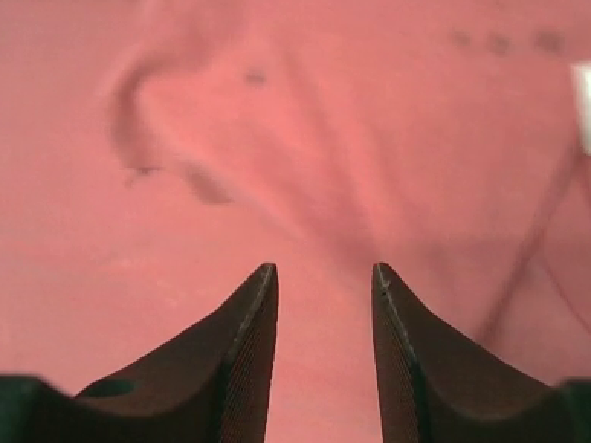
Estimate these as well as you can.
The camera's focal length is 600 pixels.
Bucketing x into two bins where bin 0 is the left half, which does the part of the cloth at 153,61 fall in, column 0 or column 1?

column 0

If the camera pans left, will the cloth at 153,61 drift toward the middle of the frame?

yes

